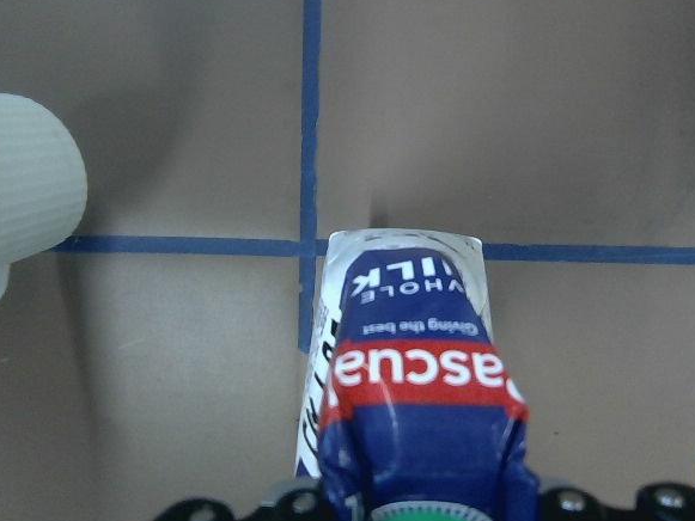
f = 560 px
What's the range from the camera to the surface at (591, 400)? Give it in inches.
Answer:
12.9 inches
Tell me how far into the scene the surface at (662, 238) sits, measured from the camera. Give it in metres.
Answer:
0.312 metres
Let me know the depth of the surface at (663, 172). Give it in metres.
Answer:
0.306 metres
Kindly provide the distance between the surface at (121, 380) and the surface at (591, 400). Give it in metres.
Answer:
0.286 metres
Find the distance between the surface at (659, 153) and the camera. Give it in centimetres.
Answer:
30.5 centimetres
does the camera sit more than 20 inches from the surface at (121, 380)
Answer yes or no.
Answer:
no
